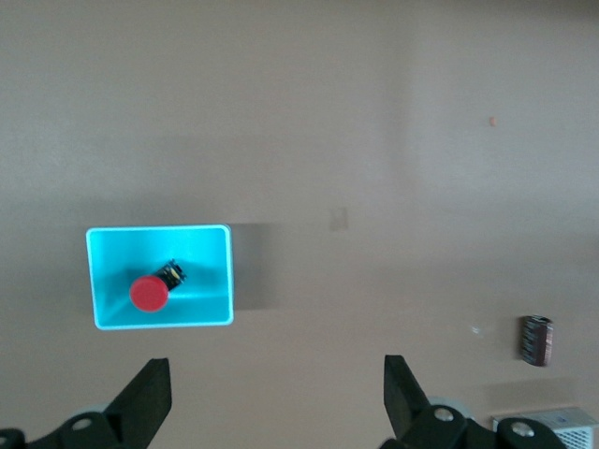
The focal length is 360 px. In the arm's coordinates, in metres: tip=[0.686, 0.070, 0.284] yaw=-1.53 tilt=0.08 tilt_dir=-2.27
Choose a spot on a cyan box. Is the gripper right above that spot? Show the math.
Cyan box: at (211, 270)
Going straight down, the gripper lands at: (279, 245)
Gap right in the image ≈ -0.085 m
Gap up in the image ≈ -0.030 m
Image right, in the arm's axes = (cos(yaw), sin(yaw)) = (cos(-1.53), sin(-1.53)) = (0.041, -0.999)
Image up, in the arm's axes = (-sin(yaw), cos(yaw)) = (0.999, 0.041)
Move = gap right × image right + gap up × image up = -0.085 × (0.041, -0.999) + (-0.030) × (0.999, 0.041) = (-0.033, 0.084) m
Goal = tip + move = (0.686, 0.070) + (-0.033, 0.084) = (0.653, 0.154) m
Length of the move = √((-0.033)² + 0.084²) = 0.090 m
Lined up (within 0.02 m)? 0.090 ≥ 0.02, so no
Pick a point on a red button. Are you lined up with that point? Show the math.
Red button: at (150, 291)
Going straight down, the gripper lands at: (279, 245)
Gap right in the image ≈ -0.133 m
Gap up in the image ≈ -0.029 m
Image right, in the arm's axes = (cos(yaw), sin(yaw)) = (cos(-1.53), sin(-1.53)) = (0.041, -0.999)
Image up, in the arm's axes = (-sin(yaw), cos(yaw)) = (0.999, 0.041)
Move = gap right × image right + gap up × image up = -0.133 × (0.041, -0.999) + (-0.029) × (0.999, 0.041) = (-0.034, 0.132) m
Goal = tip + move = (0.686, 0.070) + (-0.034, 0.132) = (0.652, 0.202) m
Length of the move = √((-0.034)² + 0.132²) = 0.136 m
Lined up (within 0.02 m)? 0.136 ≥ 0.02, so no
